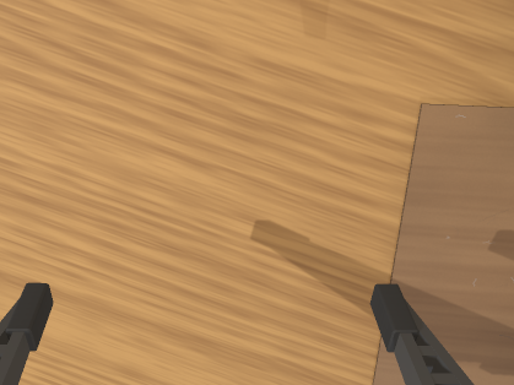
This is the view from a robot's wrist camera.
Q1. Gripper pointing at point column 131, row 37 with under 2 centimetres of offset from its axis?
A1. No.

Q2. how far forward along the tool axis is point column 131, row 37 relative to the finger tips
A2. Around 10.6 centimetres.

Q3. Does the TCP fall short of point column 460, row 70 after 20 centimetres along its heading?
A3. No.

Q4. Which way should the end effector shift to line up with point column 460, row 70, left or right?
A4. Right.

